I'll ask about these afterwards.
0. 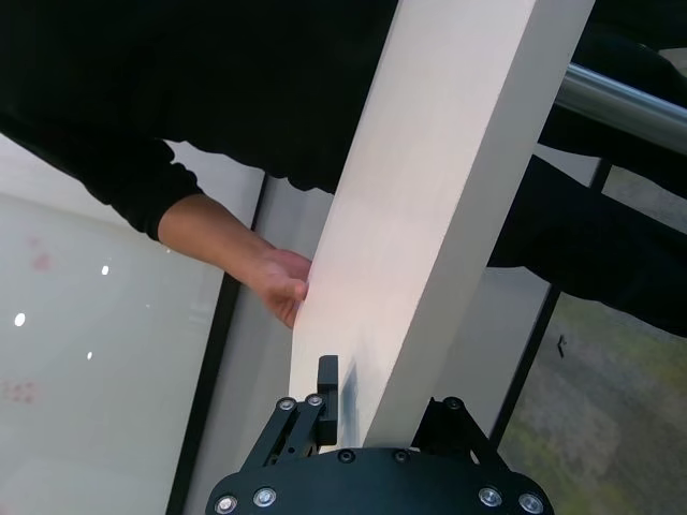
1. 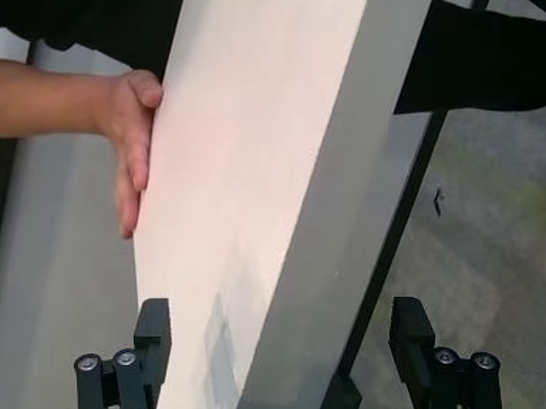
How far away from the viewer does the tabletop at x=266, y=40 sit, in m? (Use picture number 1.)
0.2 m
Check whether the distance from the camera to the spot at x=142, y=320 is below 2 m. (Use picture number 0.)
Yes
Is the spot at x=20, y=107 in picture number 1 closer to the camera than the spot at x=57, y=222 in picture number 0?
Yes
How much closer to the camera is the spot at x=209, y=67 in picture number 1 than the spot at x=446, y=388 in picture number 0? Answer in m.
1.2 m
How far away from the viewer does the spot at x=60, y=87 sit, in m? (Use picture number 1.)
0.5 m
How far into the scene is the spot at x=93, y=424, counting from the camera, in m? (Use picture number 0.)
1.3 m
